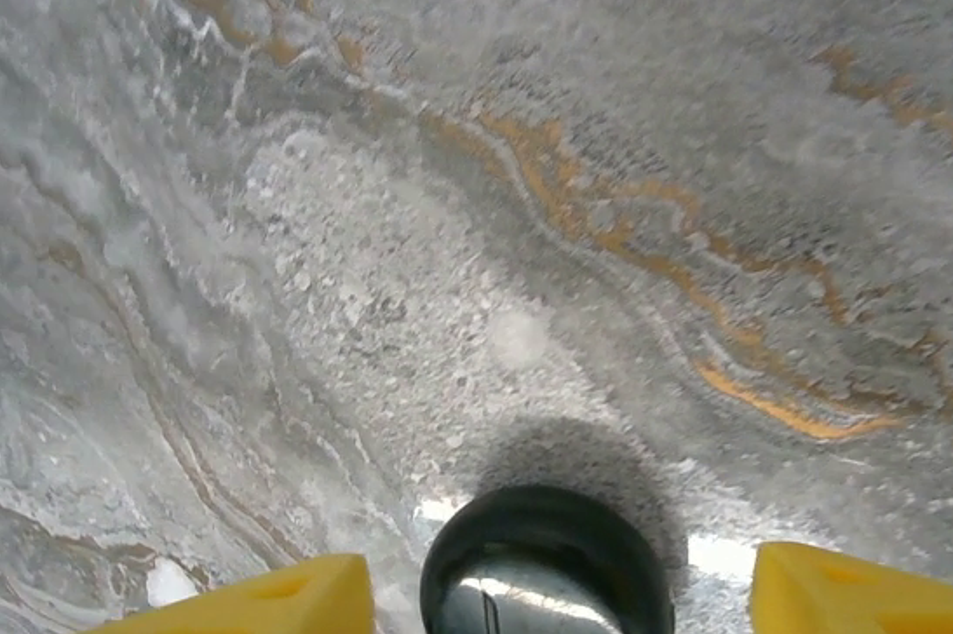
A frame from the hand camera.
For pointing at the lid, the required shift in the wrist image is down.
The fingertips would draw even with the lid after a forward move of 2 centimetres.
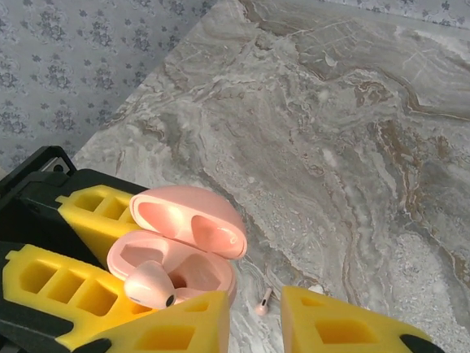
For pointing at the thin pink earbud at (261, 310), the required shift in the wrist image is down.
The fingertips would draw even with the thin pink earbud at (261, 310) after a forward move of 21 centimetres.
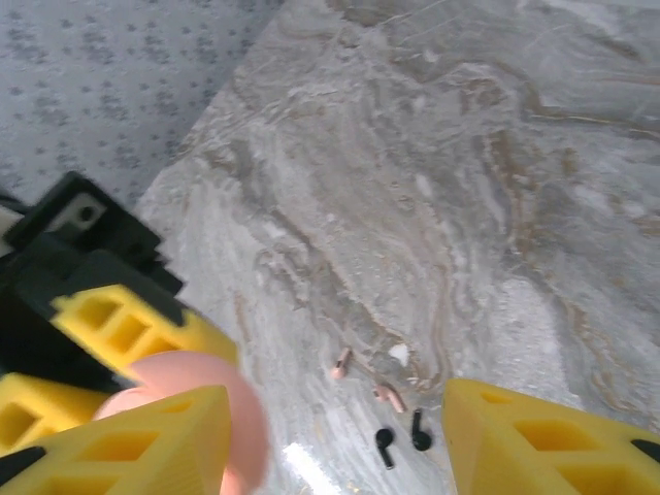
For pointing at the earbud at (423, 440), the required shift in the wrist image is down.
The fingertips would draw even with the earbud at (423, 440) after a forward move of 17 centimetres.
